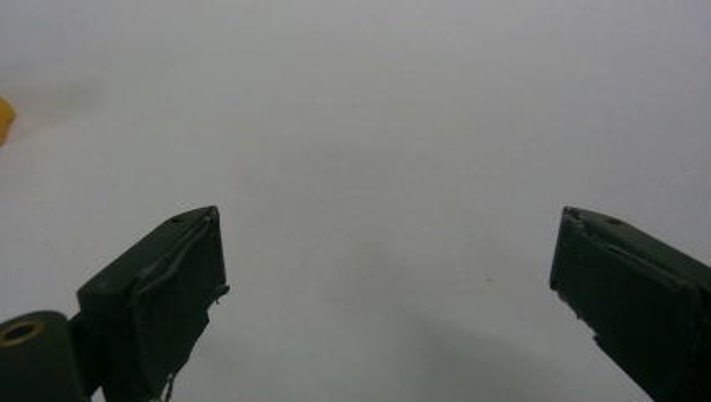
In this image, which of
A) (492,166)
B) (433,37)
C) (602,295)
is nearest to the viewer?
(602,295)

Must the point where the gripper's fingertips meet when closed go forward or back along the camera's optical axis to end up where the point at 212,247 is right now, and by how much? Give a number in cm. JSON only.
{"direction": "back", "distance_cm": 2.9}

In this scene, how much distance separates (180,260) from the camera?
71 millimetres

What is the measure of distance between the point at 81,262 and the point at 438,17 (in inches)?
10.20

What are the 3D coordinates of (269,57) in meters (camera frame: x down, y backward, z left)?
(-0.092, -0.235, 0.055)

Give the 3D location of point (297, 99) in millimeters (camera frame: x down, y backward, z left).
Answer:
(-58, -211, 33)

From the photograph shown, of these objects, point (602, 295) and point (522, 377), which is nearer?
point (602, 295)

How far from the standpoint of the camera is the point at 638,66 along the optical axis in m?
0.225

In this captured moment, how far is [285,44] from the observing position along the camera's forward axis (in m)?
0.243

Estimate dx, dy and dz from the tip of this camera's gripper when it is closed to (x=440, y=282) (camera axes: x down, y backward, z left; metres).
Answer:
(0.026, -0.035, -0.026)

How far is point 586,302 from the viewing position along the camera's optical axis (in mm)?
81

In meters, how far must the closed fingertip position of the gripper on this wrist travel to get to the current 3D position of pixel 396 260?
0.046

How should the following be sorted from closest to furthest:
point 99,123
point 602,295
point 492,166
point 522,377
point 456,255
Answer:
point 602,295 < point 522,377 < point 456,255 < point 492,166 < point 99,123

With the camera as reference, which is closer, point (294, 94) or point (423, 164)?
point (423, 164)

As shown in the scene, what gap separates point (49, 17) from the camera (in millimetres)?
268

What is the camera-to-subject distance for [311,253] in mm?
155

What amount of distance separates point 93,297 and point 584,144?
8.35 inches

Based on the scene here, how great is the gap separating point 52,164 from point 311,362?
0.550 feet

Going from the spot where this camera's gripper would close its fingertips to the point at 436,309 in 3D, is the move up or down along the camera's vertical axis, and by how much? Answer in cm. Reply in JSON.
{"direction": "down", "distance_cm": 3.6}

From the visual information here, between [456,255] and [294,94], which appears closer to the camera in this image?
[456,255]

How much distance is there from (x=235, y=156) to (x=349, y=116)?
65 mm

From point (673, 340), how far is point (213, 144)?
19.0 cm

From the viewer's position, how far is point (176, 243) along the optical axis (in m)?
0.073

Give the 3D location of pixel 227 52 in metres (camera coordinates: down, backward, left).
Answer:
(-0.097, -0.238, 0.084)

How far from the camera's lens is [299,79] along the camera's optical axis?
221 mm

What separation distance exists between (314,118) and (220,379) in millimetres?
134

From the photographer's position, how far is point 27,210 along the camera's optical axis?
169 millimetres
